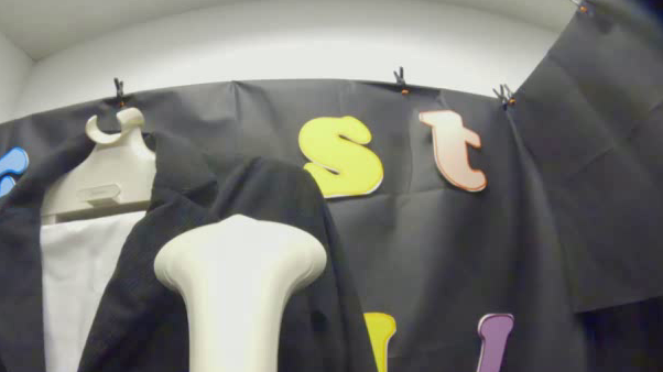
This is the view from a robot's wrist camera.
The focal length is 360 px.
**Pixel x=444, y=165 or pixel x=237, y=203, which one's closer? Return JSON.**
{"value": "pixel x=237, y=203"}

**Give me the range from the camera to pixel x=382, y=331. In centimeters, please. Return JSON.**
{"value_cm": 65.1}

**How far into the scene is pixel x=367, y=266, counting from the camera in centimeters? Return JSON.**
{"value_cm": 71.6}

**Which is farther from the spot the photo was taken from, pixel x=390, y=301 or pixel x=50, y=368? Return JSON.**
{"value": "pixel x=390, y=301"}

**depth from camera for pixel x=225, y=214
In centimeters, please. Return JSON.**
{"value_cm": 28.0}

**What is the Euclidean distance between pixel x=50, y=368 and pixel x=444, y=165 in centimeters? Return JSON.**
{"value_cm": 89.9}

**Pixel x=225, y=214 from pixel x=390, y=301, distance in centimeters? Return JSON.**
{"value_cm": 52.1}

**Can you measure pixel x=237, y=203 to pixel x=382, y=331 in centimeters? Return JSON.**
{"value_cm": 50.9}

